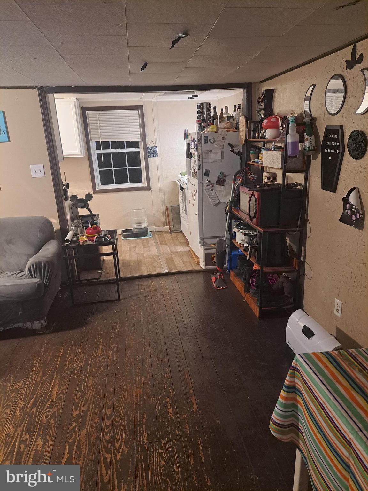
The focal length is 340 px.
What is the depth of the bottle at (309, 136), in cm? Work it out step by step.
Edges: (308, 117), (310, 155)
Real size ≈ 26.6 cm
Apparent size = sqrt((310 - 308)^2 + (155 - 117)^2) = 38 px
Distance = focal length * real size / apparent size = 340 * 26.6 / 38 = 238.0 cm
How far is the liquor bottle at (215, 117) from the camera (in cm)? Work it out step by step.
Edges: (215, 106), (215, 125)
Real size ≈ 21.5 cm
Apparent size = 125 - 106 = 19 px
Distance = focal length * real size / apparent size = 340 * 21.5 / 19 = 384.7 cm
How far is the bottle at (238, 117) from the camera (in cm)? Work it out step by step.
Edges: (240, 103), (235, 129)
Real size ≈ 29.0 cm
Apparent size = sqrt((240 - 235)^2 + (129 - 103)^2) = 26 px
Distance = focal length * real size / apparent size = 340 * 29.0 / 26 = 379.2 cm
